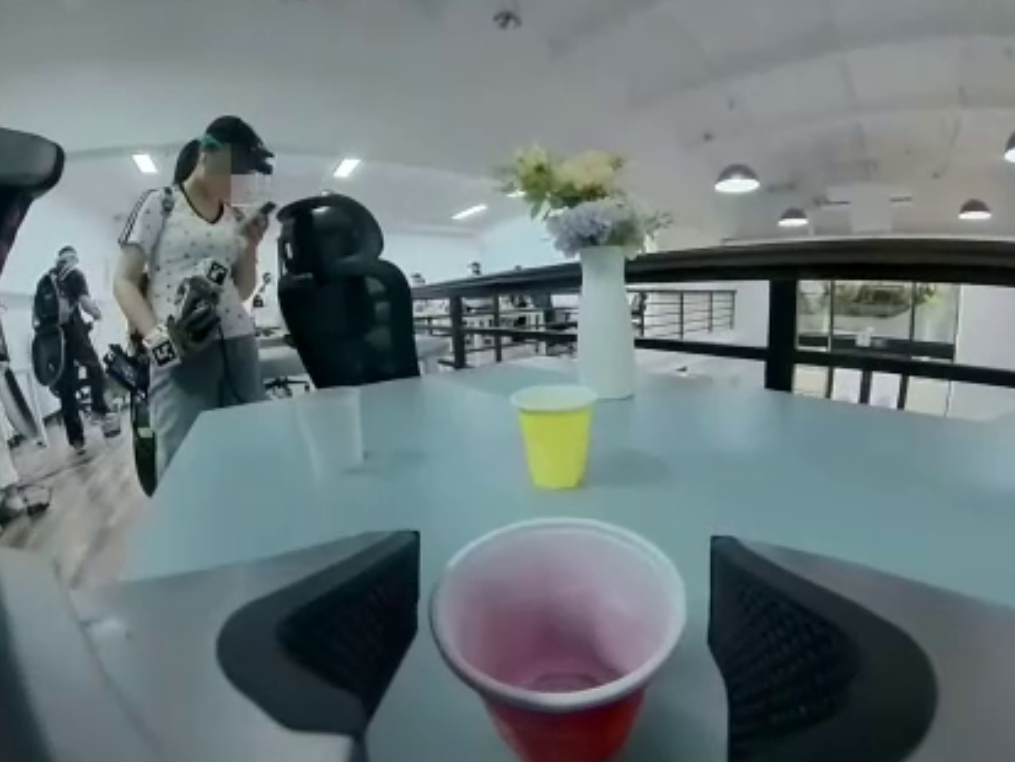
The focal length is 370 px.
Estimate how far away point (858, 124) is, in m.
3.290
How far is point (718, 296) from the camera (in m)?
6.363
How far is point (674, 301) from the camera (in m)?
5.685
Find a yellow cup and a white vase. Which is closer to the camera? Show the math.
Yellow cup: at (554, 433), depth ≈ 29.5 cm
White vase: at (608, 323), depth ≈ 56.8 cm
Depths: 29.5 < 56.8
Closer: yellow cup
